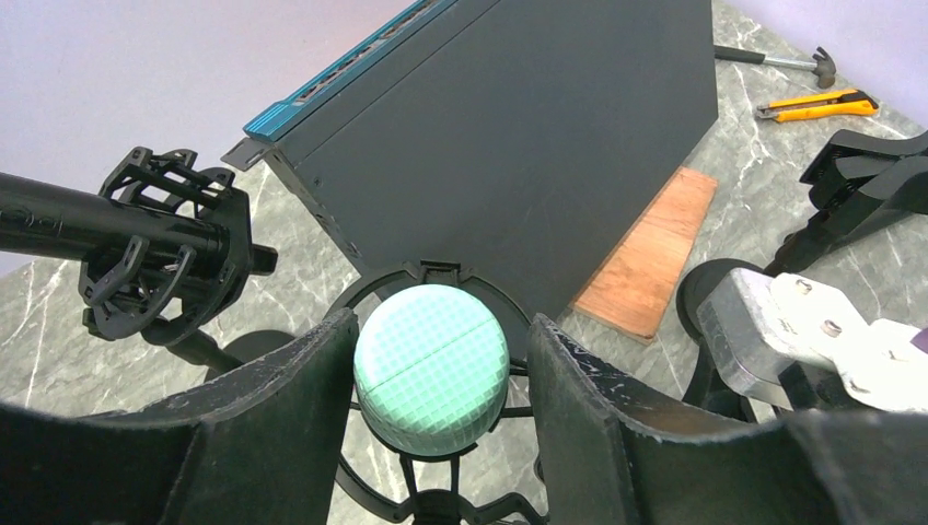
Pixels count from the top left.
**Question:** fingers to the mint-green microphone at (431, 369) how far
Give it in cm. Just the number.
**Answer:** 3.8

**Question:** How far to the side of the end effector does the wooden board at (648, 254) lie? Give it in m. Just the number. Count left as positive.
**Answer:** -0.200

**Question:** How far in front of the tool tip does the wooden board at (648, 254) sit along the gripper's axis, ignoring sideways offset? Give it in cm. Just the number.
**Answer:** 24.5

